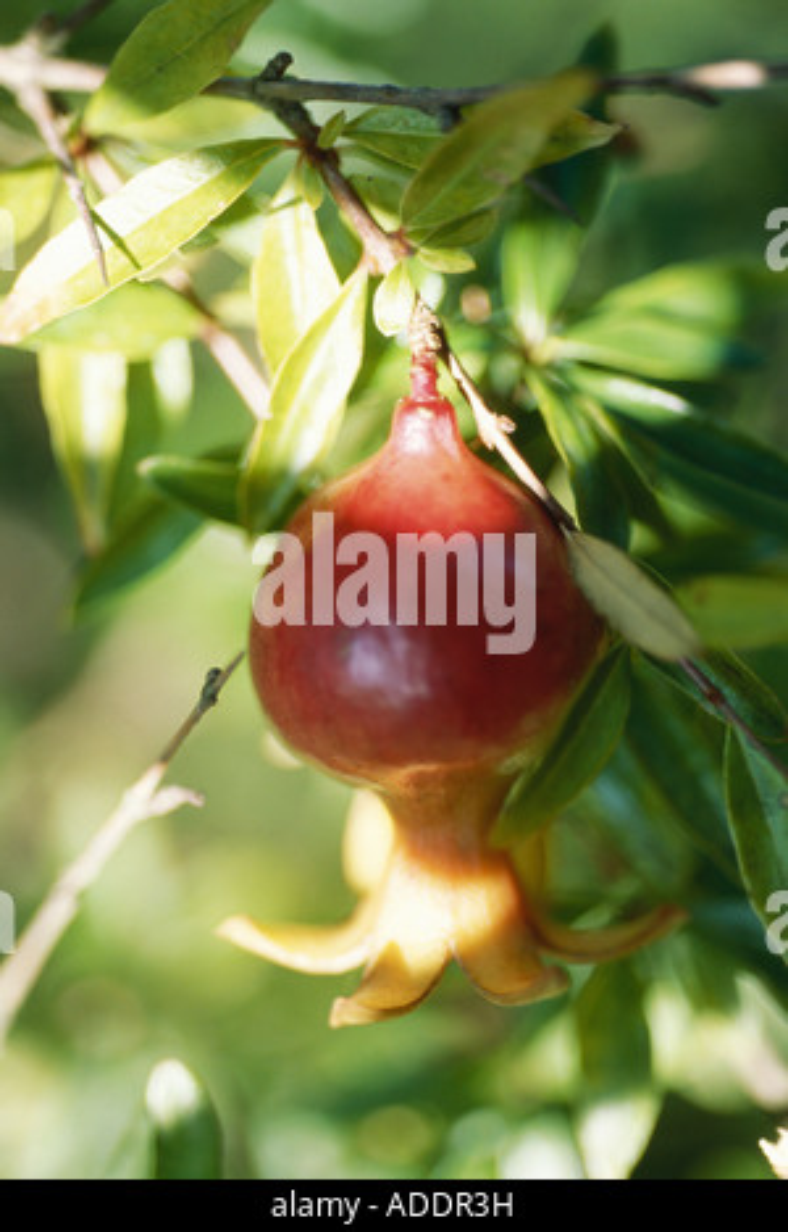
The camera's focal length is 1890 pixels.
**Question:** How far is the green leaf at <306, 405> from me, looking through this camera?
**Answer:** 21.5 cm

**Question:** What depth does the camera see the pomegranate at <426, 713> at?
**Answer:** 19.2 cm

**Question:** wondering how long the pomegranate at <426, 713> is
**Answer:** 6.6 cm

